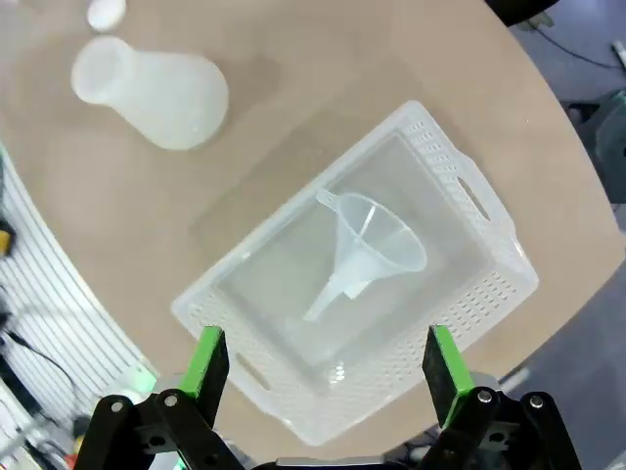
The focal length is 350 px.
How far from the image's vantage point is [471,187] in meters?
0.290

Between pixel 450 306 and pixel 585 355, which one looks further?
pixel 585 355

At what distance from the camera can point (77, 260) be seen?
0.385 meters

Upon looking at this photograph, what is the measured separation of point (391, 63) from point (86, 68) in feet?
0.937

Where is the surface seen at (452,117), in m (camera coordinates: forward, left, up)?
(0.341, -0.145, 0.128)

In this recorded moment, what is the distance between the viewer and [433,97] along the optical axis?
338mm

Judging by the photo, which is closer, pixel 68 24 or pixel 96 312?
pixel 68 24

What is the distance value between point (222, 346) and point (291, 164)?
25.6cm

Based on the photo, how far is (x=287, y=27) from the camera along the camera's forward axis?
0.328m

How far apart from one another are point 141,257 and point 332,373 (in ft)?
0.865

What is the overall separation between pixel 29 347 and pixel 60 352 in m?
0.108

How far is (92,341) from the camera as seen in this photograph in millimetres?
564

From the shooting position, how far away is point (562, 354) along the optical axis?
125.4 centimetres

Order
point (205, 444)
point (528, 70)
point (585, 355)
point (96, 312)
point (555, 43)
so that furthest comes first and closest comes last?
point (585, 355), point (555, 43), point (96, 312), point (528, 70), point (205, 444)

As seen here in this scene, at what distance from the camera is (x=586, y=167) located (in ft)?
1.128

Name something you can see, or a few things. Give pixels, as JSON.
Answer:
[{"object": "clear funnel", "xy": [367, 250]}]

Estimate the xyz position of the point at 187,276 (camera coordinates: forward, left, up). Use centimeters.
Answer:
(38.3, 14.5, -4.2)

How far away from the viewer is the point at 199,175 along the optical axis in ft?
1.185
